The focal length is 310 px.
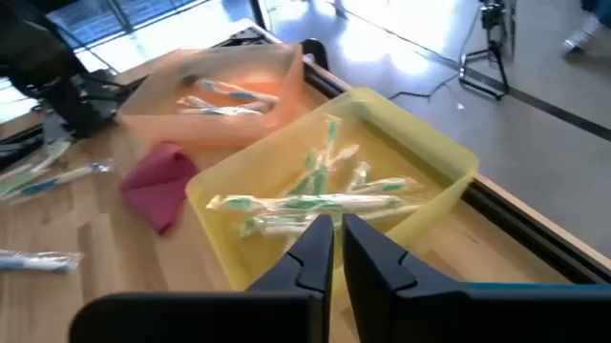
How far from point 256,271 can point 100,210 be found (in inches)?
10.18

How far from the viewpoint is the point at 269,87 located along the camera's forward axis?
547mm

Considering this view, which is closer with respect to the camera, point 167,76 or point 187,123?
point 187,123

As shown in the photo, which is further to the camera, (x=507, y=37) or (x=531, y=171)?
(x=507, y=37)

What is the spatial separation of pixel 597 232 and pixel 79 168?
5.185 feet

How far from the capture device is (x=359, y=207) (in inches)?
13.03

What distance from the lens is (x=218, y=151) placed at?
18.30 inches

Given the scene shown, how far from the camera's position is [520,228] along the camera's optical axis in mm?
294

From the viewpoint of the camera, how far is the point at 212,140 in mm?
466

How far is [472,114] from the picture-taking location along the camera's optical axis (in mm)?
1633

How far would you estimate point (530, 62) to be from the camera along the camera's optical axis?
1.831 metres

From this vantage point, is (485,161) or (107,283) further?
(485,161)

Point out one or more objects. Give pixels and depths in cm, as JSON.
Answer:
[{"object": "yellow bin", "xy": [314, 199], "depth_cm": 33.9}]

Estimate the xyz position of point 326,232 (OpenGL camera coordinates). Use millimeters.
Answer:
(4, -17, -86)

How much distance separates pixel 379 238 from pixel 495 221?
29.1cm

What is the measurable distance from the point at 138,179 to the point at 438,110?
5.301 ft

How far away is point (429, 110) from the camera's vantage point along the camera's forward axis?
5.622 ft

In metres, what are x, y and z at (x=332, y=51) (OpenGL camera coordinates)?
(0.160, 0.900, -2.332)
